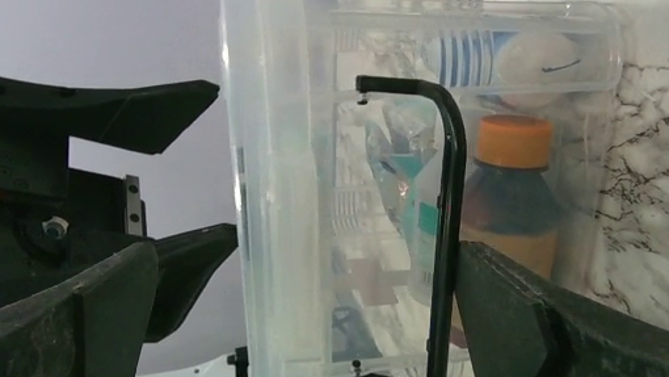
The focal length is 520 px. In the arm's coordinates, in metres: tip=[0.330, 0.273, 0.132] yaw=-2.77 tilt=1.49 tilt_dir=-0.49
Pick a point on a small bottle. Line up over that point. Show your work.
Small bottle: pixel (510, 206)
Going straight down, the gripper lands at: (661, 239)
Offset right in the picture ≈ -0.032 m
Offset up in the picture ≈ 0.009 m
Picture right, in the arm's axes = (cos(yaw), sin(yaw)) = (cos(-2.77), sin(-2.77)) = (-0.932, -0.363)
Picture up, in the arm's axes = (-sin(yaw), cos(yaw)) = (0.363, -0.932)
Move = offset right · picture right + offset up · picture up = -0.032 · (-0.932, -0.363) + 0.009 · (0.363, -0.932) = (0.033, 0.003) m
Target = tip + move = (0.330, 0.273) + (0.033, 0.003) = (0.363, 0.276) m
Length of the move = √(0.033² + 0.003²) = 0.033 m
Lined up before moving (within 0.02 m)? 0.033 ≥ 0.02, so no
